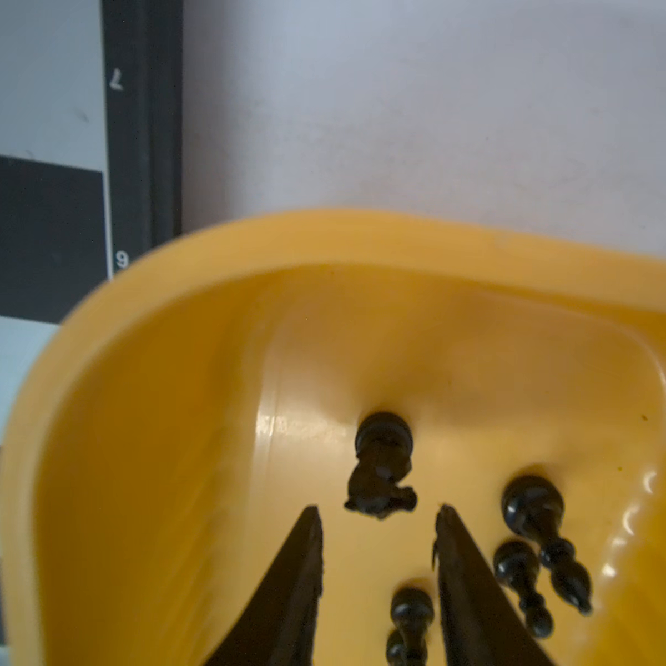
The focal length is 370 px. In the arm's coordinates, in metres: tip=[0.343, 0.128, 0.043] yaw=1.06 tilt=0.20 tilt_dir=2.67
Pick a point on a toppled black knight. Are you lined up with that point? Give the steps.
Toppled black knight: at (381, 467)
Where the gripper would land: (372, 457)
Gap right in the picture ≈ 0.003 m
Gap up in the picture ≈ 0.012 m (as if seen from straight overhead; perspective puts the point's pixel below the landing spot)
Picture right, in the arm's axes = (cos(yaw), sin(yaw)) = (cos(1.06), sin(1.06)) = (0.489, 0.872)
Picture up, in the arm's axes = (-sin(yaw), cos(yaw)) = (-0.872, 0.489)
Move = gap right · picture right + gap up · picture up = 0.003 · (0.489, 0.872) + 0.012 · (-0.872, 0.489) = (-0.009, 0.008) m
New position = tip + move = (0.343, 0.128) + (-0.009, 0.008) = (0.334, 0.136) m
Length of the move = √((-0.009)² + 0.008²) = 0.012 m
Lined up (within 0.02 m)? 0.012 < 0.02, so yes
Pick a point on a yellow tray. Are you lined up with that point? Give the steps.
Yellow tray: at (376, 242)
Where the gripper would land: (372, 457)
Gap right in the picture ≈ 0.001 m
Gap up in the picture ≈ 0.070 m
Picture right, in the arm's axes = (cos(yaw), sin(yaw)) = (cos(1.06), sin(1.06)) = (0.489, 0.872)
Picture up, in the arm's axes = (-sin(yaw), cos(yaw)) = (-0.872, 0.489)
Move = gap right · picture right + gap up · picture up = 0.001 · (0.489, 0.872) + 0.070 · (-0.872, 0.489) = (-0.061, 0.035) m
New position = tip + move = (0.343, 0.128) + (-0.061, 0.035) = (0.282, 0.163) m
Length of the move = √((-0.061)² + 0.035²) = 0.070 m
Lined up (within 0.02 m)? 0.070 ≥ 0.02, so no
